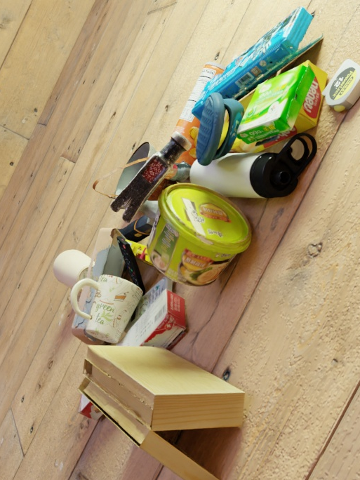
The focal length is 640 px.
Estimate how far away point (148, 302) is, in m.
1.100
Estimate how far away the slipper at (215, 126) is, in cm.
95.3
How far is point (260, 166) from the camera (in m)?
0.929
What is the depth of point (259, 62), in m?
1.020
